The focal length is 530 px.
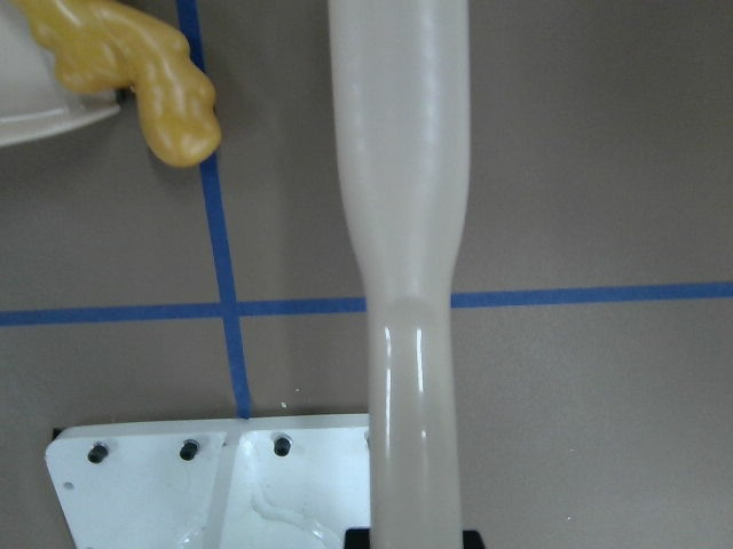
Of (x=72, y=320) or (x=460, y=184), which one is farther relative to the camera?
(x=72, y=320)

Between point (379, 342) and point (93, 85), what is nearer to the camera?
point (379, 342)

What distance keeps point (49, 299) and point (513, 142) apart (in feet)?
0.939

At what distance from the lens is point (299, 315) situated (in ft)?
1.059

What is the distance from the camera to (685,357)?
0.332 metres

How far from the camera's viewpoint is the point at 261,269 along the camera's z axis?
31.3cm

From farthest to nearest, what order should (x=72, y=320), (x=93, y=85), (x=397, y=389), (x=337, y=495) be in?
(x=337, y=495), (x=72, y=320), (x=93, y=85), (x=397, y=389)

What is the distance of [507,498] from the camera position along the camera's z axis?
37.2cm

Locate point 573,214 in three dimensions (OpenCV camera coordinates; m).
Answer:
(0.116, -0.033, 0.300)

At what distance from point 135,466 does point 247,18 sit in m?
0.283

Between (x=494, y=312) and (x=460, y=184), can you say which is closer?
(x=460, y=184)

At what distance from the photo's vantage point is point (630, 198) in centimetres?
29.7

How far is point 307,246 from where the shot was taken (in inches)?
12.10

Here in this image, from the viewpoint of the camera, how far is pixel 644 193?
0.970 ft

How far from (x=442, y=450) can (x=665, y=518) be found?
0.344 meters

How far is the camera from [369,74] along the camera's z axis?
0.449 ft

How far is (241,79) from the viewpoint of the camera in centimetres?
27.6

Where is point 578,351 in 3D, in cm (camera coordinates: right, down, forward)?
(13.2, 4.9, 33.1)

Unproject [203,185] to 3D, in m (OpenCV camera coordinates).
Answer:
(-0.092, -0.049, 0.295)

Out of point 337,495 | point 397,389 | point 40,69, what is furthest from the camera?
point 337,495

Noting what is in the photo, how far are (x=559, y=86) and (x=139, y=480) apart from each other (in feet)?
1.159

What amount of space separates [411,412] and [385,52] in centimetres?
9.1

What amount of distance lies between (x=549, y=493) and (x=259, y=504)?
200 millimetres
